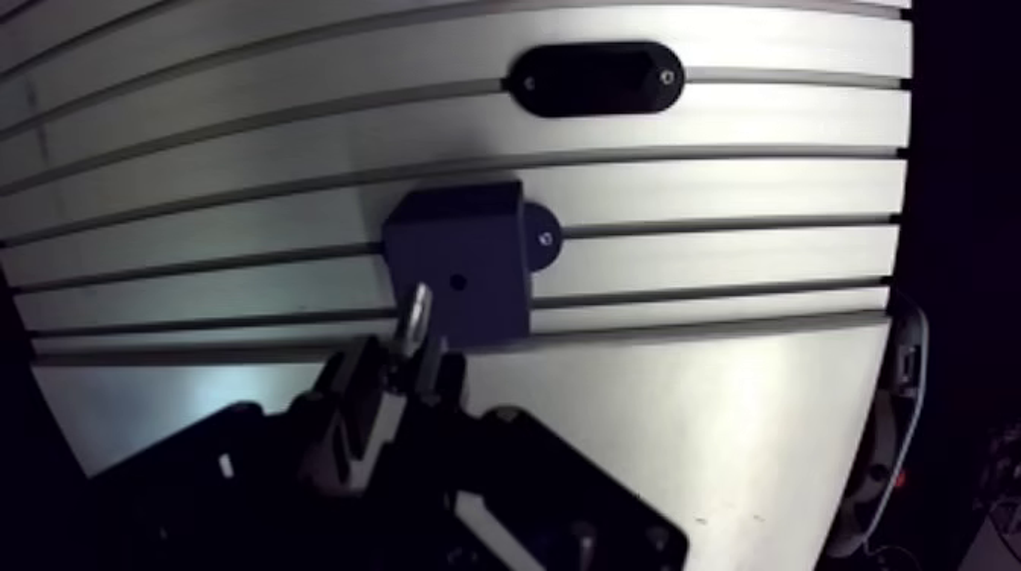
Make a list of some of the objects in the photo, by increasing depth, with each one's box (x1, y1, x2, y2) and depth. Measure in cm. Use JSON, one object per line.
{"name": "dark purple block", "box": [383, 181, 530, 348], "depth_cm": 31.2}
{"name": "black oval plate", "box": [503, 43, 685, 118], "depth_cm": 31.9}

